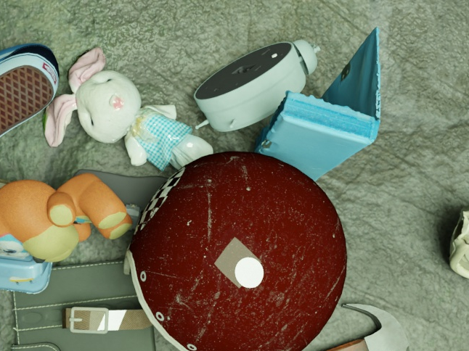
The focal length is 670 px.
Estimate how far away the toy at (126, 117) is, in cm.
74.8
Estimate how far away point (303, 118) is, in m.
0.65
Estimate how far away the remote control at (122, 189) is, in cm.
79.2
